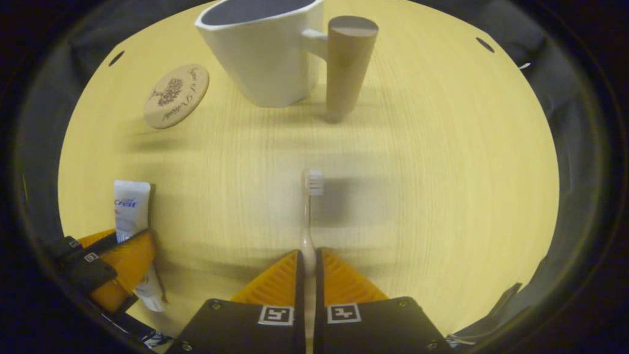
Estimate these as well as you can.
further back: the white cup near (262, 45) or the toothbrush near (308, 248) - the toothbrush
the wooden handle near (348, 61) observed depth - 7.5 cm
the coaster near (175, 96) distance from viewpoint - 15.9 cm
distance from camera to the spot at pixel (370, 106) - 16.4 cm
the coaster near (175, 96) ↔ the white cup near (262, 45) distance - 14.9 cm
farther from viewpoint the spot at pixel (241, 62) vs the spot at pixel (337, 249) - the spot at pixel (337, 249)
distance the wooden handle near (348, 61) to the spot at pixel (241, 62) - 6.7 cm
